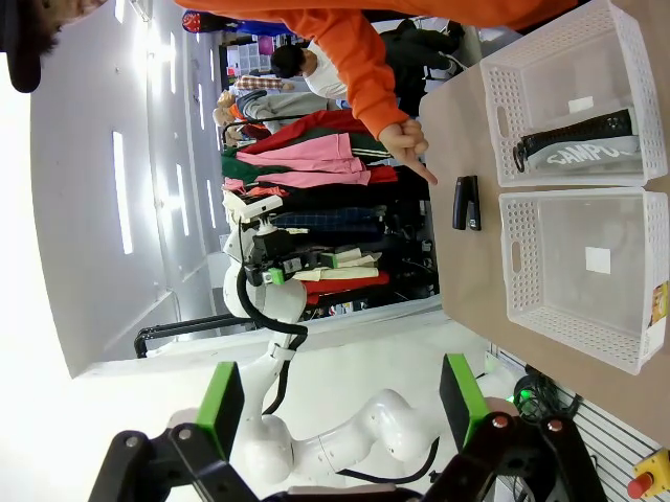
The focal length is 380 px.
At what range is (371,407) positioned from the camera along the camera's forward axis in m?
0.919

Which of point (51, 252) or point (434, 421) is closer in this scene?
point (434, 421)

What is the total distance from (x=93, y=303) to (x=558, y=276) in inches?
102.31

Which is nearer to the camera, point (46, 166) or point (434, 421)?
point (434, 421)

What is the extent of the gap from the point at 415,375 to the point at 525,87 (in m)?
1.795

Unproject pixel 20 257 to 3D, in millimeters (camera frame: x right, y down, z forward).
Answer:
(-1739, -4, 1547)

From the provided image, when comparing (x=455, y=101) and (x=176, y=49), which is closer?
(x=455, y=101)

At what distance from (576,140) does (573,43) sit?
0.167 meters

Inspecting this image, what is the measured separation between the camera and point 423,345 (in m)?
2.044

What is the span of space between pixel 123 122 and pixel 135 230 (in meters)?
1.038

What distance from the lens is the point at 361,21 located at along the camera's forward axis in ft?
1.962

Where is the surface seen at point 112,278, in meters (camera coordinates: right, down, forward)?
(-1.726, 0.154, 2.530)

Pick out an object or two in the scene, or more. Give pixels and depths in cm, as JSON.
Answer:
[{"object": "grey pouch", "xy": [581, 152], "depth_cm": 38.7}, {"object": "small black stapler", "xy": [466, 204], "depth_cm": 75.6}]

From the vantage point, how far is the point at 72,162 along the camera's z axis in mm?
2040

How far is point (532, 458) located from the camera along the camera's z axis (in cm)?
8.4

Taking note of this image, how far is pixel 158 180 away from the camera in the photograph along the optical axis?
396.0cm

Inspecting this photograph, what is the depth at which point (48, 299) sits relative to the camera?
161.8 centimetres

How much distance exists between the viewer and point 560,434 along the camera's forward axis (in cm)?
8.3
